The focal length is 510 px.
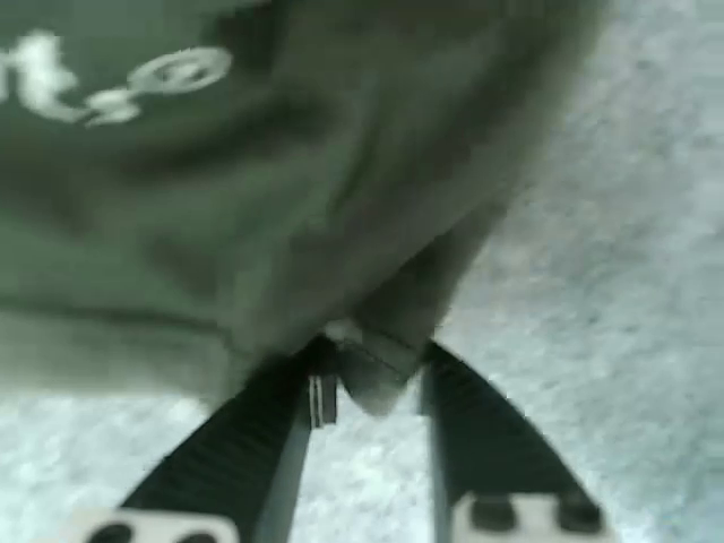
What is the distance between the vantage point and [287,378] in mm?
118

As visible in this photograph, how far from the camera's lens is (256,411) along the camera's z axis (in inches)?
4.18

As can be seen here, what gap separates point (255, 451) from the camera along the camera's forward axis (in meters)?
0.095

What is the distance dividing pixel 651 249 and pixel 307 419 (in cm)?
9.0

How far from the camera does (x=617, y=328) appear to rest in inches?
5.43

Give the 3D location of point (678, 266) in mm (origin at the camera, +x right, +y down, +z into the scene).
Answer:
(81, 0, 128)

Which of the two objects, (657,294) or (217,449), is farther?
(657,294)

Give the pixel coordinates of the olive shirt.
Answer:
(284,192)

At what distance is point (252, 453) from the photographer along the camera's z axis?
0.309 ft

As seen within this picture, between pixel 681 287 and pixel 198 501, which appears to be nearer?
pixel 198 501

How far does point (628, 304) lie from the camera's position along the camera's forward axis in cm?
13.3

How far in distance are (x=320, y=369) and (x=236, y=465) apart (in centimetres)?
3.5

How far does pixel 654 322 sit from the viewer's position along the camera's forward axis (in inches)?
5.47

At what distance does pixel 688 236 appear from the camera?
0.123 meters

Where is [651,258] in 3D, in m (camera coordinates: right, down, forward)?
(0.072, -0.002, 0.125)

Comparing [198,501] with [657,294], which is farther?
[657,294]
